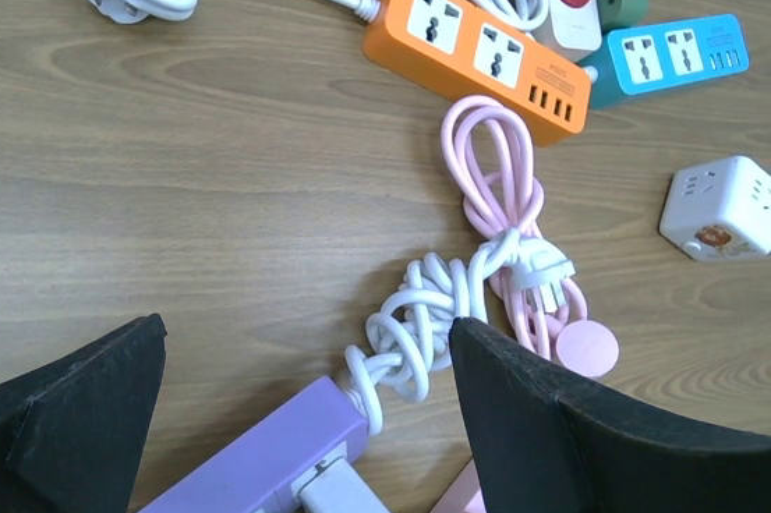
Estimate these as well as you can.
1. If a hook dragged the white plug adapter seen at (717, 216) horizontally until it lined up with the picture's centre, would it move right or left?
Left
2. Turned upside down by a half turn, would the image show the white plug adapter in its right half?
No
